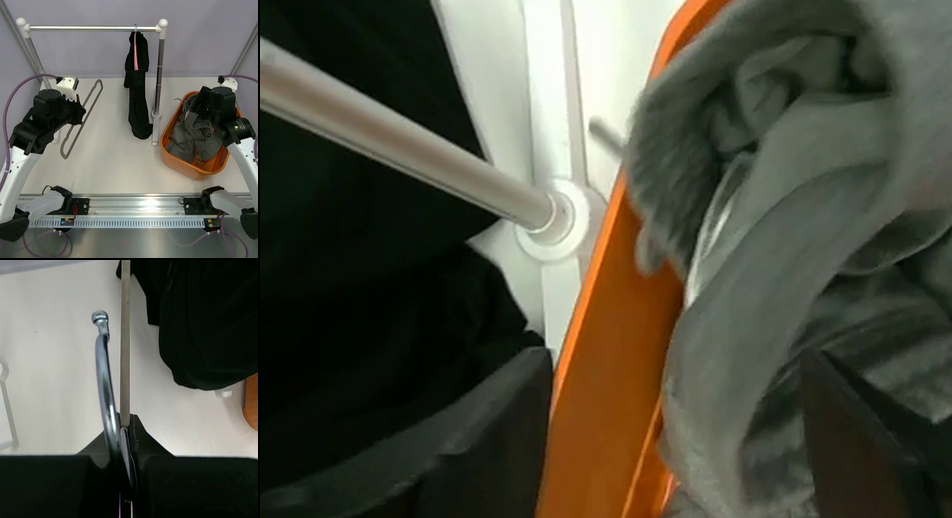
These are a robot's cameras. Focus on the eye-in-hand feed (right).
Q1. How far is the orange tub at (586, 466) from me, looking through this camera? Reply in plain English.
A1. The range from the camera to the orange tub at (586, 466) is 0.320 m.

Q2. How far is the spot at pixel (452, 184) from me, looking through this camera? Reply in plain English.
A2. The range from the camera to the spot at pixel (452, 184) is 0.364 m.

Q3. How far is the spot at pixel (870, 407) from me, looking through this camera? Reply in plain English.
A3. The range from the camera to the spot at pixel (870, 407) is 0.105 m.

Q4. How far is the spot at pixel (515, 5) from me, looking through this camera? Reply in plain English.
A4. The range from the camera to the spot at pixel (515, 5) is 0.547 m.

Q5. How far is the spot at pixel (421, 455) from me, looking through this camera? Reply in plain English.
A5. The range from the camera to the spot at pixel (421, 455) is 0.092 m.

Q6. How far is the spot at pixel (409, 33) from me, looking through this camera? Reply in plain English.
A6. The range from the camera to the spot at pixel (409, 33) is 0.507 m.

